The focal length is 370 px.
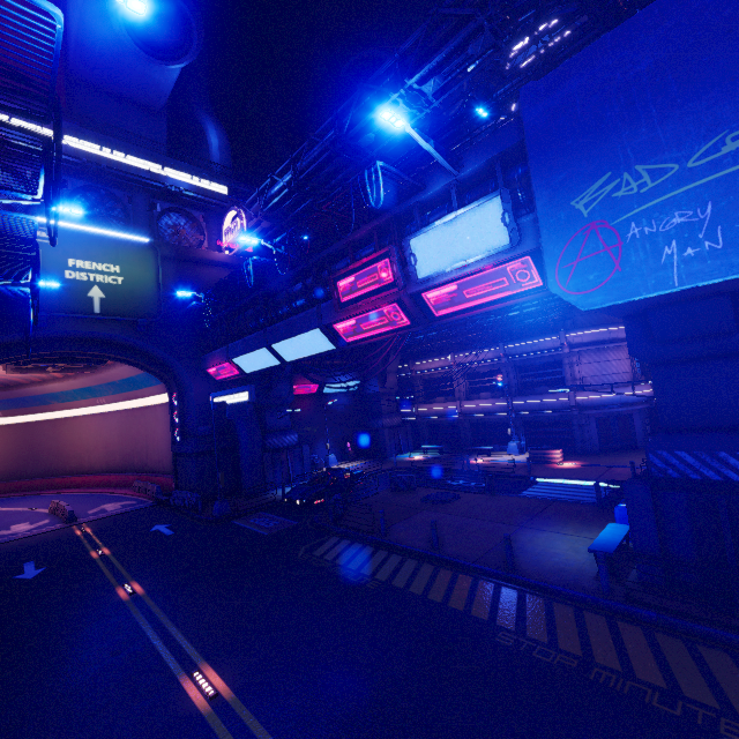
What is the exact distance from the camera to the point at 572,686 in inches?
286

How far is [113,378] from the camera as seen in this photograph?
34344mm

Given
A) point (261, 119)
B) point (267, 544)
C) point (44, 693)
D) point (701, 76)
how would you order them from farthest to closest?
point (261, 119) → point (267, 544) → point (44, 693) → point (701, 76)

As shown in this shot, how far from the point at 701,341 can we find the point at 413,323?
27.4 feet

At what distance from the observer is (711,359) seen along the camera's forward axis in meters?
9.62

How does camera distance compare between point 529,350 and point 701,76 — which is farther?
point 529,350

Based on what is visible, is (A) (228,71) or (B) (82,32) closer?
(B) (82,32)

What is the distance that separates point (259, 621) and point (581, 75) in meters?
16.6

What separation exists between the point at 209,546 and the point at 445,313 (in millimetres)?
15085

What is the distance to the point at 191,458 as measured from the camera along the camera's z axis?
26.3m

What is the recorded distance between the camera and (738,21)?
690cm

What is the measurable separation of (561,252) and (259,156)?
50.7m

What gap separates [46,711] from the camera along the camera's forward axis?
320 inches

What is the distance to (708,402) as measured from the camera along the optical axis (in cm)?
968

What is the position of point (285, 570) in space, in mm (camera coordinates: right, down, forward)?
(-3136, 7549, 13844)

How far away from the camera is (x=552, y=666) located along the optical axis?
7.81 m

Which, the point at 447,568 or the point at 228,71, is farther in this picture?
the point at 228,71

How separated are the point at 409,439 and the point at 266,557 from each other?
24397mm

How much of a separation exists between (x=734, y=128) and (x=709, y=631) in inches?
407

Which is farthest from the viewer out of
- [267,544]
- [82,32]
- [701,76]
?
[82,32]

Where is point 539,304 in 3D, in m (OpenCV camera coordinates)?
(10.21, -3.91, 22.16)

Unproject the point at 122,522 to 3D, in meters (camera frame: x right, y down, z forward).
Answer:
(-15.66, 9.72, 23.47)

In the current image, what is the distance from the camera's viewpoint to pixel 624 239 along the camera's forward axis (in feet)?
27.1
